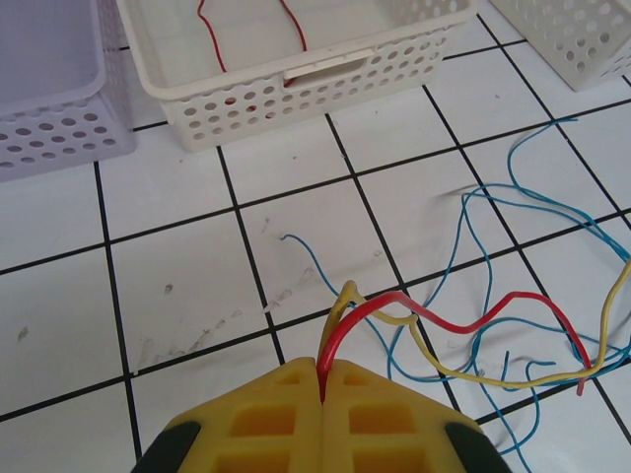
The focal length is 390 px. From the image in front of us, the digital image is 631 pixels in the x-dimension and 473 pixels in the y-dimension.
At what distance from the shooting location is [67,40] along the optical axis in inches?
14.34

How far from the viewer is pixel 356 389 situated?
2.99 inches

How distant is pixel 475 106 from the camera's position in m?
0.36

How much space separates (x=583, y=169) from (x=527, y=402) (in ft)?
0.68

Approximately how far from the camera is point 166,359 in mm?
260

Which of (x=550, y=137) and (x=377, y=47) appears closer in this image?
(x=377, y=47)

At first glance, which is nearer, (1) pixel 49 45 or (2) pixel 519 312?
(2) pixel 519 312

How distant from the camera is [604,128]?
13.98 inches

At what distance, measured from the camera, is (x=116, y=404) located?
0.25 m

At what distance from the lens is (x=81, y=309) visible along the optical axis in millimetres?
271

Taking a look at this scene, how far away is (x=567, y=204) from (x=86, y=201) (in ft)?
1.28

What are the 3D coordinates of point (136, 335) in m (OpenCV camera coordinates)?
(-0.121, 0.066, 0.265)

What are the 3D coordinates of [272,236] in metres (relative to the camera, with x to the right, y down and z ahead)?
(-0.031, -0.001, 0.299)

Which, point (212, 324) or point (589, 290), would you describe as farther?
point (589, 290)

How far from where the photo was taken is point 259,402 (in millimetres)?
72

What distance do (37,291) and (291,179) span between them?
202 mm

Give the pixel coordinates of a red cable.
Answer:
[517,296]

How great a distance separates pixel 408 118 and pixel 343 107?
0.195ft
